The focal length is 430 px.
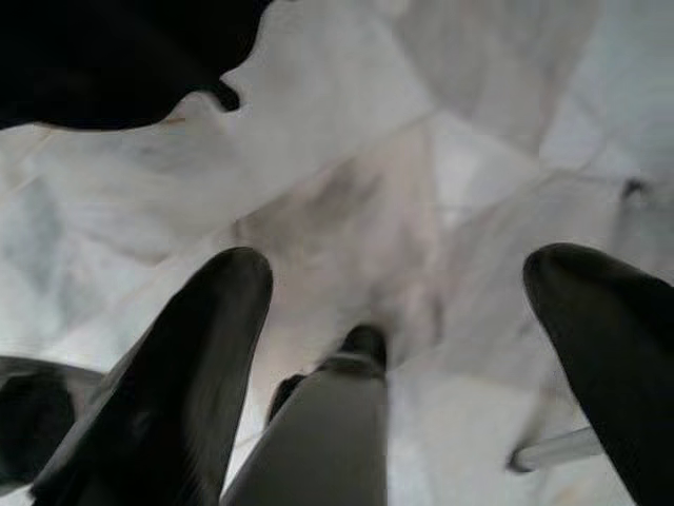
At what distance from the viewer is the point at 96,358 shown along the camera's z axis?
0.65 m

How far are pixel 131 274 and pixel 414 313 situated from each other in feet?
1.40

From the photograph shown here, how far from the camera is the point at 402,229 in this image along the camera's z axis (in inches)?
23.20

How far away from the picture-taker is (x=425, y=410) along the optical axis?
58.1 centimetres

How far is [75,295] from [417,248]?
1.733 feet

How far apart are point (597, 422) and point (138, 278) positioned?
0.66m

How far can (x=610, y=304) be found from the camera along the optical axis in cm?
7.4

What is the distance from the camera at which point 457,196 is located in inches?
22.81

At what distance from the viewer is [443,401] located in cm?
57.8

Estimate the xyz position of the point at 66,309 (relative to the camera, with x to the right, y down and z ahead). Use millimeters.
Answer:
(-422, 99, 658)

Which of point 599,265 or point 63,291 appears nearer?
point 599,265

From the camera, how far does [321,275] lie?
60.4cm

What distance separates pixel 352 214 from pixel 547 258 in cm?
50.6

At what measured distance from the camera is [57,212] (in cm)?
66.0

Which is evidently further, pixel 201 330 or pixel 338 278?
pixel 338 278

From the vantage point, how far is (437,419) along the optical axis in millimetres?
579

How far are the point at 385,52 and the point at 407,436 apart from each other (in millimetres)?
534

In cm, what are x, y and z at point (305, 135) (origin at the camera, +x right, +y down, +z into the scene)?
(-4.5, -15.8, 60.6)

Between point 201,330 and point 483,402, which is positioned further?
point 483,402

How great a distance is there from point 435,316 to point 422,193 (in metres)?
0.17

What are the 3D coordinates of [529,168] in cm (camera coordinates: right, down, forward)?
(25.8, -10.4, 56.8)
